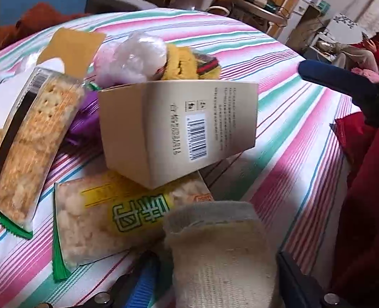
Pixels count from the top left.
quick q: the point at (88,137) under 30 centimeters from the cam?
Yep.
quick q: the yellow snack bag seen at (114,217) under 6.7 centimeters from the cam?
Nope.
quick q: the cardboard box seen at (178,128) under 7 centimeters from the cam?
Nope.
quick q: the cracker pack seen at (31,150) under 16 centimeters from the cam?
Yep.
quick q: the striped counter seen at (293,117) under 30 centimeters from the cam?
Yep.
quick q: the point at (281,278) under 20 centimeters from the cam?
Yep.
